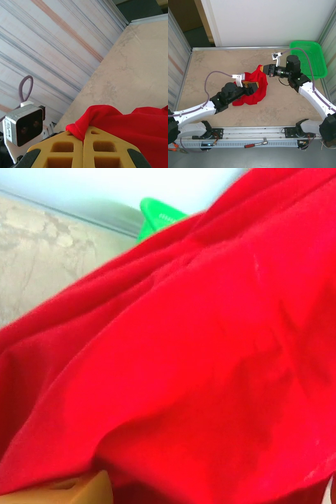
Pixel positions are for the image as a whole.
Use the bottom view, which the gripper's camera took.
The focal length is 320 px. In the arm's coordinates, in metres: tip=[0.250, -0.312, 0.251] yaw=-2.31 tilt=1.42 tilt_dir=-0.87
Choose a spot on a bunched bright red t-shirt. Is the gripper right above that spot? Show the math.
Bunched bright red t-shirt: pixel (228, 357)
Going straight down, the gripper lands at: (219, 480)
Error right in the image ≈ -0.020 m, ignoring height (the point only appears right of the landing spot because of the viewpoint)
Error up in the image ≈ 0.016 m
Image right, in the arm's axes = (cos(yaw), sin(yaw)) = (cos(-2.31), sin(-2.31)) = (-0.674, -0.739)
Image up, in the arm's axes = (-sin(yaw), cos(yaw)) = (0.739, -0.674)
Move = error right × image right + error up × image up = -0.020 × (-0.674, -0.739) + 0.016 × (0.739, -0.674) = (0.025, 0.004) m
Goal = tip + move = (0.250, -0.312) + (0.025, 0.004) = (0.275, -0.308) m
Distance to move = √(0.025² + 0.004²) = 0.025 m
Lined up (within 0.02 m)? 0.025 ≥ 0.02, so no
